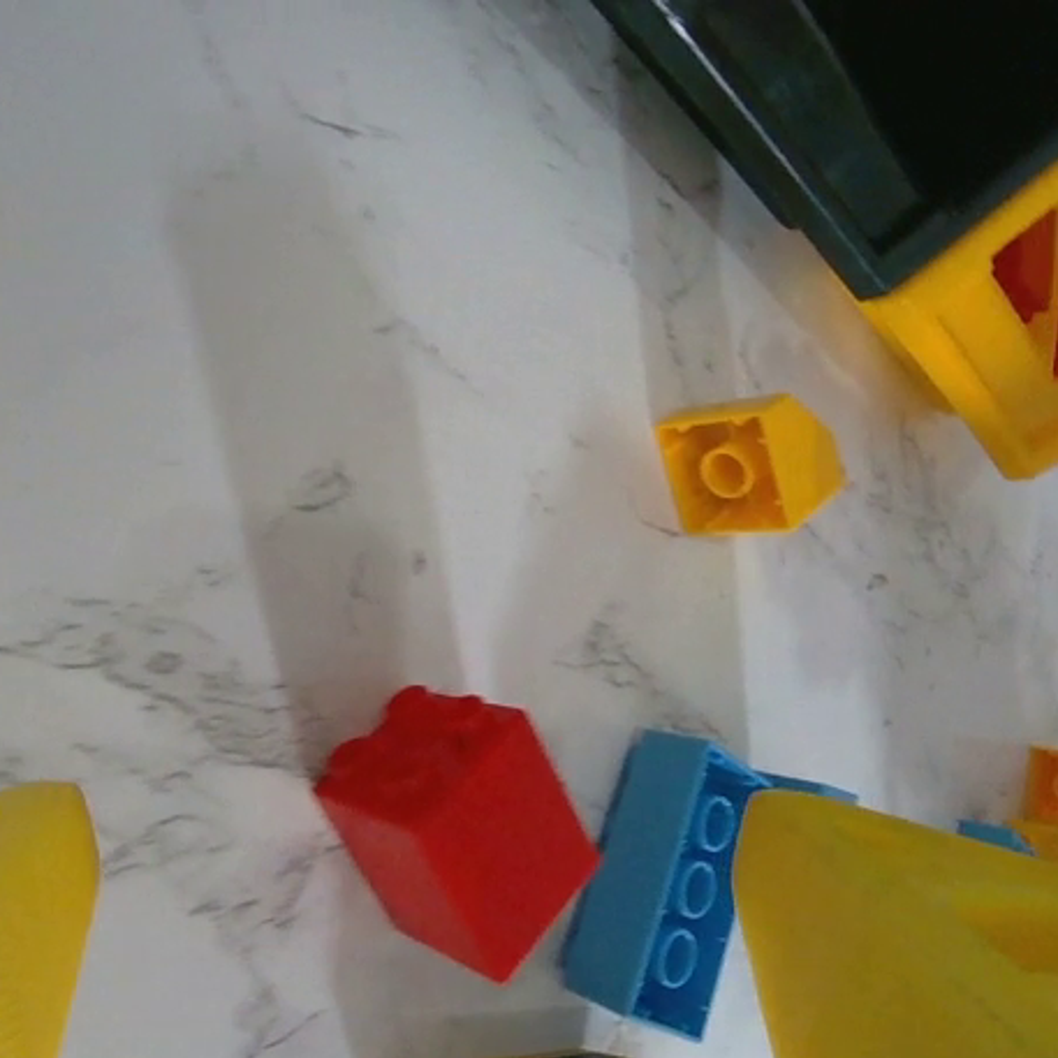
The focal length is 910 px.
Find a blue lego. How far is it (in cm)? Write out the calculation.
Position in the image: (670, 885)
Edges: (624, 1014), (714, 744)
Span in pixels = sqrt((714 - 624)^2 + (1014 - 744)^2) = 285 px
Physical span: about 6.3 cm
Depth = focal length * physical span / span in pixels = 910 * 6.3 / 285 = 20.1 cm
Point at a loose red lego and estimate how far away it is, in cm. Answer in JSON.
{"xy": [457, 820], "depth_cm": 15.3}
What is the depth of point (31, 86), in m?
0.141
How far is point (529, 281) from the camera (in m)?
0.208
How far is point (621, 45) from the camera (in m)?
0.229
